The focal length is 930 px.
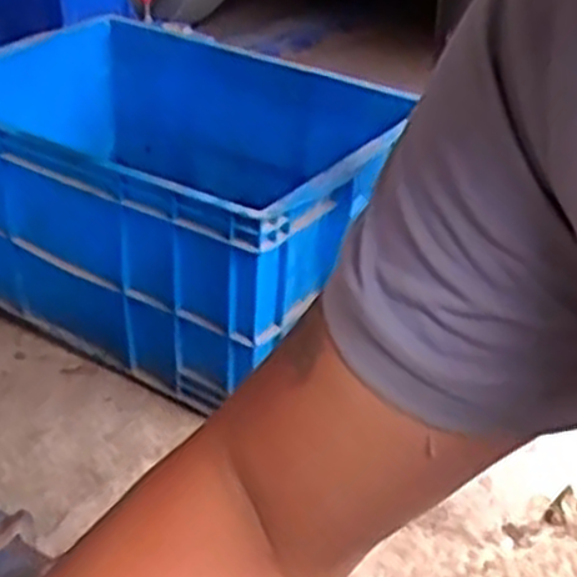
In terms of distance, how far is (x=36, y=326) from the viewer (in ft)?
4.084

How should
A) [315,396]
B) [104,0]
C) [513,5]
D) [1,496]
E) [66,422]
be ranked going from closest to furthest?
[513,5] < [315,396] < [1,496] < [66,422] < [104,0]

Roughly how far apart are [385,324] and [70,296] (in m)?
0.876

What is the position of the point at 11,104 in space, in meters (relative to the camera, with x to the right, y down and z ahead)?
(-0.405, -0.270, 1.336)

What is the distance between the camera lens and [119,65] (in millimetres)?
1465

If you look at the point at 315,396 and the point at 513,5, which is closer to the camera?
the point at 513,5

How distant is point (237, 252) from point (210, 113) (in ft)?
1.596

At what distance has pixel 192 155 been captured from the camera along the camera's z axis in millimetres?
1413

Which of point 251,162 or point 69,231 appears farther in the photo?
point 251,162

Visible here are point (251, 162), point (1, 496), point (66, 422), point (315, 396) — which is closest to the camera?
point (315, 396)

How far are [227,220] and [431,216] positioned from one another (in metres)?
0.666

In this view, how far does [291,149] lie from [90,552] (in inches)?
39.53

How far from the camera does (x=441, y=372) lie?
318mm

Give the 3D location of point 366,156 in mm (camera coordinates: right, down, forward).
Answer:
(87, -149, 1064)

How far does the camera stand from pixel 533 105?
0.868ft

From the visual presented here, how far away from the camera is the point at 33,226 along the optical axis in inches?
44.81

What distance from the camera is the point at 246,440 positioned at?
0.374 m

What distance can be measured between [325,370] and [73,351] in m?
0.907

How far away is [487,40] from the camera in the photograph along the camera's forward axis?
282 mm

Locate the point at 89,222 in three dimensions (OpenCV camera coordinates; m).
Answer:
(-0.234, -0.077, 1.078)

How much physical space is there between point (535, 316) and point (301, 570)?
0.155 metres

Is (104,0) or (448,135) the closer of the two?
(448,135)

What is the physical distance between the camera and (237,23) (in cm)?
230.2
